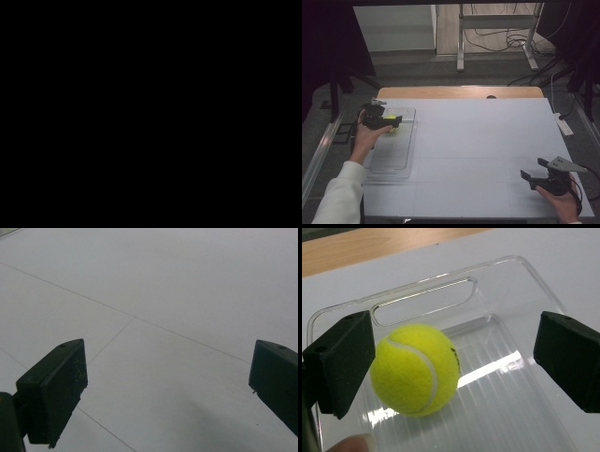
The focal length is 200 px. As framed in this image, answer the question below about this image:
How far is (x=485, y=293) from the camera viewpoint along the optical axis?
215mm

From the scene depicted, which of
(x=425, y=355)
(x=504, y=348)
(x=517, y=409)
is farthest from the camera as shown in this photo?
(x=504, y=348)

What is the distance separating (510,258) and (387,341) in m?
0.108

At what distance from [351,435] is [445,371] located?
91 mm

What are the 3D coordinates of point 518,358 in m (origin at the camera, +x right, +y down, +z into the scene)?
(0.063, 0.017, 0.192)

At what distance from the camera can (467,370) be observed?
18.5 centimetres

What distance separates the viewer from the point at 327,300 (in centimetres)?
22.2

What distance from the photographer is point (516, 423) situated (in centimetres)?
16.6

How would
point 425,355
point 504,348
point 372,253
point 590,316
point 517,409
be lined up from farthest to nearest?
point 372,253 > point 590,316 > point 504,348 > point 517,409 > point 425,355

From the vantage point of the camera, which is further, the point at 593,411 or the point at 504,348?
the point at 504,348

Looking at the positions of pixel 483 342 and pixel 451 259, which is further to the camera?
pixel 451 259

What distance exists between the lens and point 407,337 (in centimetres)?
13.4

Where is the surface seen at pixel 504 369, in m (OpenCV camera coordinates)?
(0.049, 0.027, 0.187)

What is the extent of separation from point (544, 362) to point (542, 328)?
1.6 centimetres

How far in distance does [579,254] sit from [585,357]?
0.246 metres

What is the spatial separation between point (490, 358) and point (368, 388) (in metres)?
0.113

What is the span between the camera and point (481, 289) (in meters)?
0.211

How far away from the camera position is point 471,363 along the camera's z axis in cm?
18.8

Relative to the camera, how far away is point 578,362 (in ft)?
0.256

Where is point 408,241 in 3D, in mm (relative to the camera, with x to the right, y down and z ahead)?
(-64, -148, 298)

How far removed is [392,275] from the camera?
240 mm

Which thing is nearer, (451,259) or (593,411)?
(593,411)
